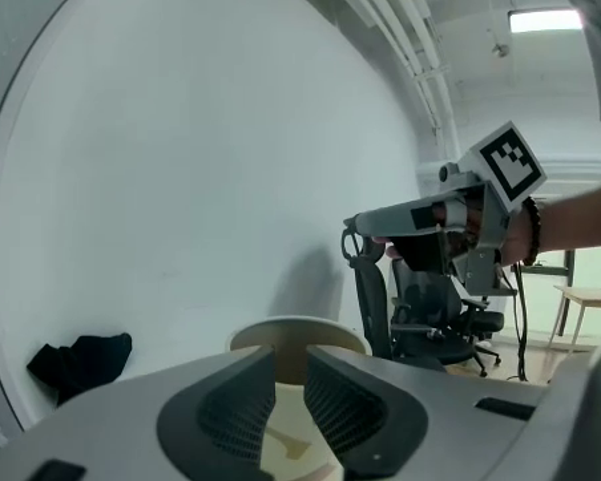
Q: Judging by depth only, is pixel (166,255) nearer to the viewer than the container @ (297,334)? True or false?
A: False.
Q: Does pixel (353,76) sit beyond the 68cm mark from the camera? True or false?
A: True.
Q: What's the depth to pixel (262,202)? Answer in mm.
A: Roughly 699mm from the viewpoint.
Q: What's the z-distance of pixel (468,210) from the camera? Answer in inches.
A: Its depth is about 5.9in.
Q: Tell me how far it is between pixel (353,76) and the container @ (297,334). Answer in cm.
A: Roughly 162.9cm.
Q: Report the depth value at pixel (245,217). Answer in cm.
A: 65.3cm.
